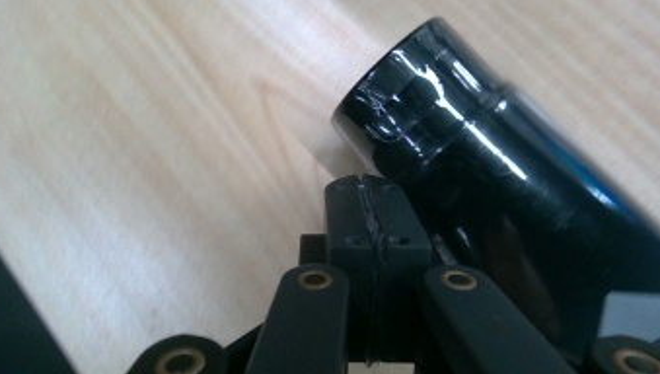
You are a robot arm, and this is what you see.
Give the depth of the surface at column 254, row 242 relative to the camera. -> Roughly 129mm.
Tell me the distance from the camera to the surface at column 4, row 195. -> Roughly 140mm.
Taking 260mm as the threshold, is the surface at column 267, row 57 beyond it from the camera? (Y/N) -> N.
How much distance separates the camera from the glossy black cylinder at column 499, row 195? -> Roughly 85mm.
